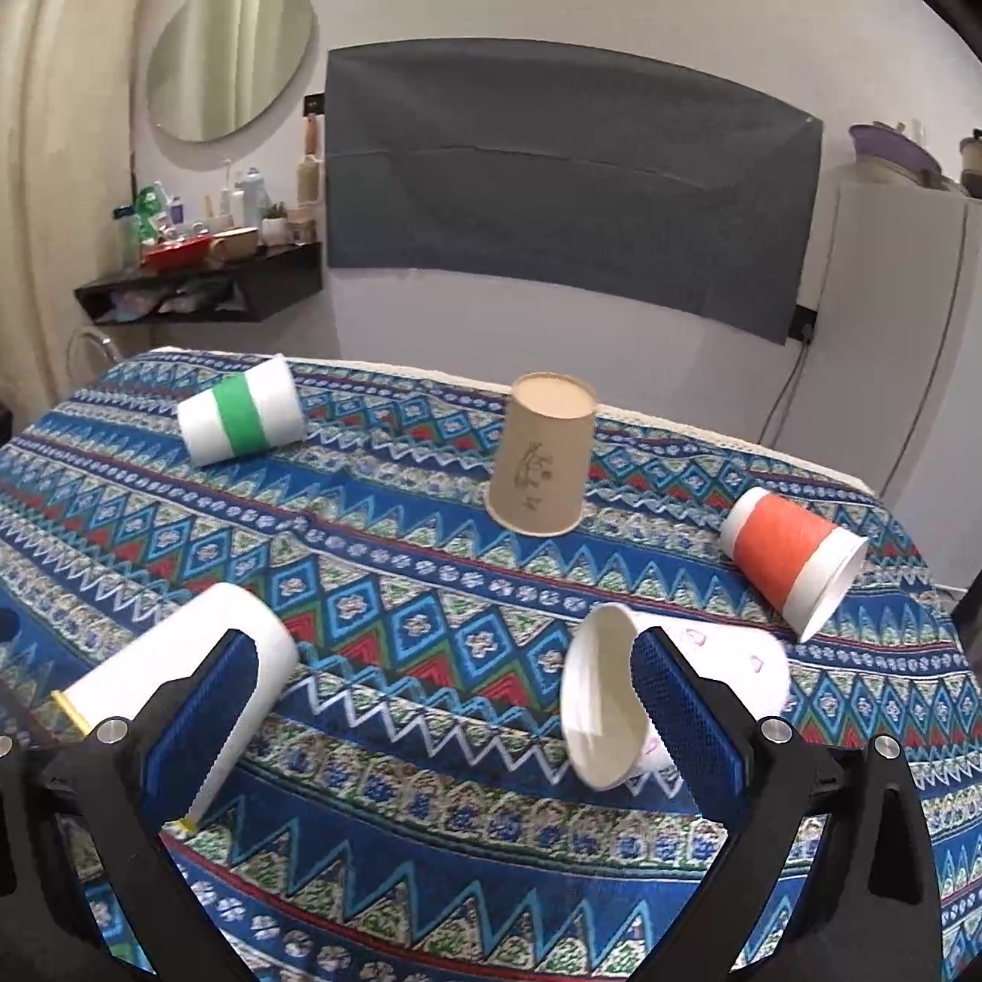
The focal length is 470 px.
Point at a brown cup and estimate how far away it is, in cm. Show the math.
Pixel: (538, 486)
Edges: (529, 535), (555, 374)
Span in the image = √((555 - 529)² + (535 - 374)²) = 163 px
Real span ≈ 10.2 cm
Depth = focal length × real span / span in the image = 470 × 10.2 / 163 = 29.4 cm
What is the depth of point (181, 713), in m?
0.072
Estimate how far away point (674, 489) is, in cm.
34.6
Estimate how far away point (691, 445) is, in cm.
38.3
